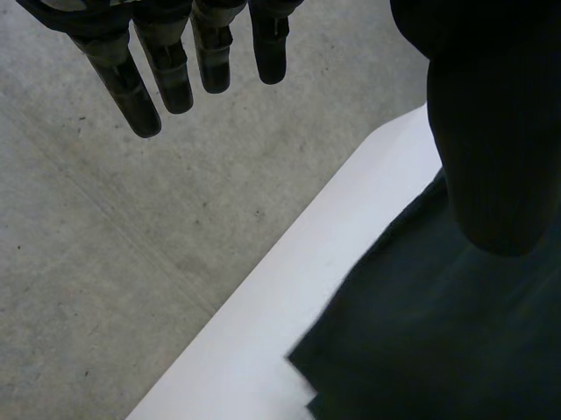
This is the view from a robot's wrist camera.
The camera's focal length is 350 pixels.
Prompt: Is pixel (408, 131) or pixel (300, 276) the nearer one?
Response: Pixel (300, 276) sits closer.

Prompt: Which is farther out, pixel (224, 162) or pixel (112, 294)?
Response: The farther one is pixel (224, 162).

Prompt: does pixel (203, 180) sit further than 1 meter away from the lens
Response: Nope

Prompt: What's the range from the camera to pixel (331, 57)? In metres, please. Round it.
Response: I'd estimate 0.93 meters.

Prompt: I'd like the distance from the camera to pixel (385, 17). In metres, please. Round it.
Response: The depth is 1.07 meters.

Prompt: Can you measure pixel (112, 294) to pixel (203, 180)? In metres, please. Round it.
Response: It comes to 0.27 meters.

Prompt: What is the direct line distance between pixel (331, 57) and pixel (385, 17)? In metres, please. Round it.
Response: approx 0.30 meters

